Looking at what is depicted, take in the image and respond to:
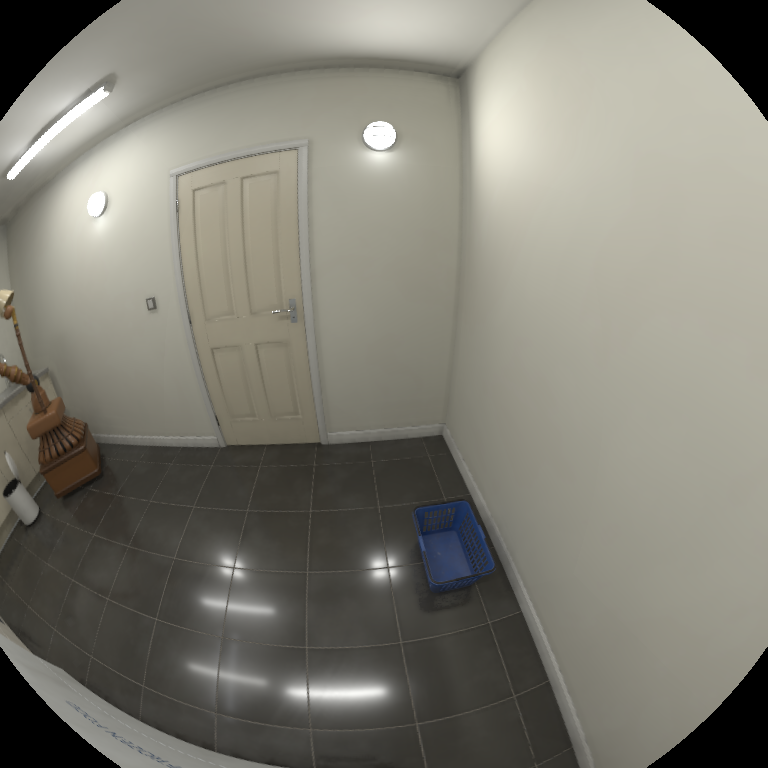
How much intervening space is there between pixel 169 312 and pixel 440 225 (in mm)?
1811

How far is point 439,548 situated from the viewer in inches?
49.84

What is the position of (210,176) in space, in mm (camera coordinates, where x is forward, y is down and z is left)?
(1102, -1221, 1021)

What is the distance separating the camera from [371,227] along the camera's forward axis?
4.637 ft

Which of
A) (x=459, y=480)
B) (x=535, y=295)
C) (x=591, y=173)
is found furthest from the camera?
(x=459, y=480)

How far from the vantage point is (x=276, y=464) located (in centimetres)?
182.6

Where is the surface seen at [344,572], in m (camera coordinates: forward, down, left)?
(1.149, 0.922, 0.193)

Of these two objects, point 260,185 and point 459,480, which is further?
point 459,480

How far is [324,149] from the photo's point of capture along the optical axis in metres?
1.154

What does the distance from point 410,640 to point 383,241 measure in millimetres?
2005

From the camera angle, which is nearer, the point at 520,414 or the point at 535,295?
the point at 535,295

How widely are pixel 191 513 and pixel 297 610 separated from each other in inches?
37.18

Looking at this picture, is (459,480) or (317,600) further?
(459,480)

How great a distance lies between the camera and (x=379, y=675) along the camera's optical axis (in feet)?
2.245

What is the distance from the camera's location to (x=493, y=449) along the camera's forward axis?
1.337 meters

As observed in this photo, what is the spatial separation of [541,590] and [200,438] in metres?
2.420

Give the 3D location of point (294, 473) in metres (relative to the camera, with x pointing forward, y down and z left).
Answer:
(1.759, 0.603, 0.603)

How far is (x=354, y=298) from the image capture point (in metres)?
1.597

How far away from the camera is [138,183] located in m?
0.972

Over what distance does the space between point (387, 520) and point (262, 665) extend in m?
1.031

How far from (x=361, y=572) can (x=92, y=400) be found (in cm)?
272.9

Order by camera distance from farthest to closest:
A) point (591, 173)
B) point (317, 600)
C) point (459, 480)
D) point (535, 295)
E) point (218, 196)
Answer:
point (459, 480), point (218, 196), point (317, 600), point (535, 295), point (591, 173)

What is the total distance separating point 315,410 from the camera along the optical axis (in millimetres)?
1924
